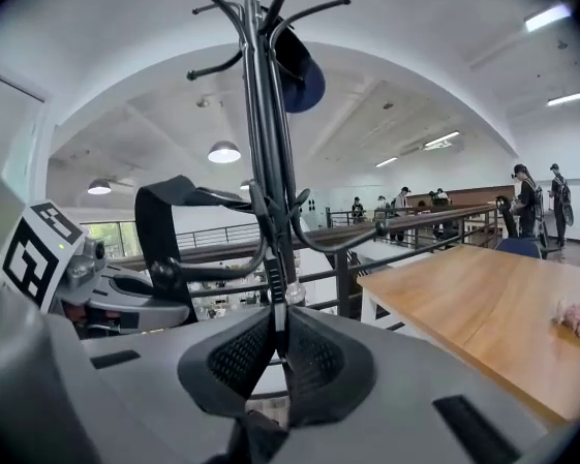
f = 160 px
**What's the depth of point (175, 196) in this frame?
[1] 7cm [2] 5cm [3] 12cm**
[3] 12cm

**Where along the depth axis is the pole seen at (267, 137), counting from the camera?
[1] 8cm [2] 17cm [3] 68cm [4] 34cm**
[2] 17cm

**Is point (318, 111) in excess of 700cm from the lens?
[1] No [2] Yes**
[1] No

**depth of point (281, 167)
[1] 96cm [2] 53cm [3] 16cm [4] 29cm**
[3] 16cm

**Distance between point (175, 196) and point (336, 118) please
[1] 445cm [2] 766cm**
[1] 445cm

